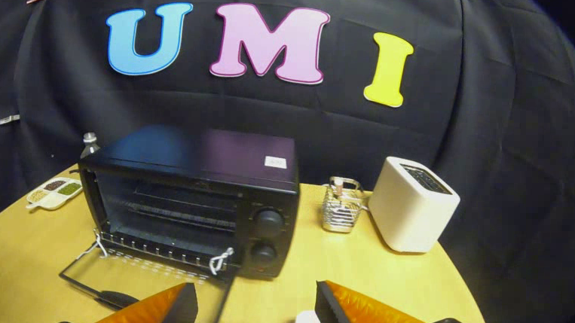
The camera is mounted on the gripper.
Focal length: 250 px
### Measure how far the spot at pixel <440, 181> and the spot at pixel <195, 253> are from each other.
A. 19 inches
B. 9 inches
A. 19 inches

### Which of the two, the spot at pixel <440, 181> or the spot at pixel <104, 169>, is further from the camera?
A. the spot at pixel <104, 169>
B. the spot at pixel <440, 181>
B. the spot at pixel <440, 181>

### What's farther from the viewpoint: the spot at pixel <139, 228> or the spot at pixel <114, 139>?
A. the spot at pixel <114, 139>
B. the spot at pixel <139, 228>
A. the spot at pixel <114, 139>

